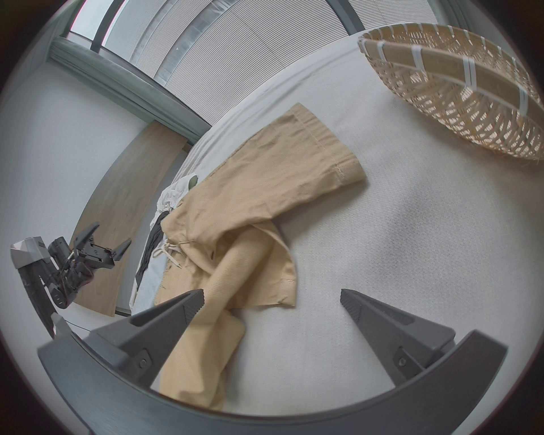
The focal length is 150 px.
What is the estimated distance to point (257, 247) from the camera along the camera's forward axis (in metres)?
0.133

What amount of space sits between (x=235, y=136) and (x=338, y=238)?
1.455ft

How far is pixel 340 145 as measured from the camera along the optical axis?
0.138 m

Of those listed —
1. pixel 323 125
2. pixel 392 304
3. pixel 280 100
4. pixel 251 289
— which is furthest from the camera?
pixel 280 100

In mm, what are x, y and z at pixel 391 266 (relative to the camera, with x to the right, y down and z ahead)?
(76, 31, 74)

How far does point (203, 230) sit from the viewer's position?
0.146 metres

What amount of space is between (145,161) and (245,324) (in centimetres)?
130.5

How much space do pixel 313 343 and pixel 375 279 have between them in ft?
0.206

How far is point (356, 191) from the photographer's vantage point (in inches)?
4.40

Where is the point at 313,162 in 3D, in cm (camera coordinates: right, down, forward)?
(4.3, -5.8, 14.5)

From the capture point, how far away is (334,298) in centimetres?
9.1

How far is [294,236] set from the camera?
13.7 cm

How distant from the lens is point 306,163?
0.492 ft

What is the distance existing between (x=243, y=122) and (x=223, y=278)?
0.494 metres

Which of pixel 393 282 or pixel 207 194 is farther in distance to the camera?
pixel 207 194

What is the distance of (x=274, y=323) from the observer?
0.111m

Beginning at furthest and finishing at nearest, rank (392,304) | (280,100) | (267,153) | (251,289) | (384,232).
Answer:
1. (280,100)
2. (267,153)
3. (251,289)
4. (384,232)
5. (392,304)

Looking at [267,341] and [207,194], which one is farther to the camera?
[207,194]

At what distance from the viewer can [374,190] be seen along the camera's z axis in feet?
0.332

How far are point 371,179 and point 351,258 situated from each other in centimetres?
6.7

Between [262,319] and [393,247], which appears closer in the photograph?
[393,247]

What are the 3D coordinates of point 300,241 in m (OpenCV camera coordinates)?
(0.026, 0.021, 0.130)

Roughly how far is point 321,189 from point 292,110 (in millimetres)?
215
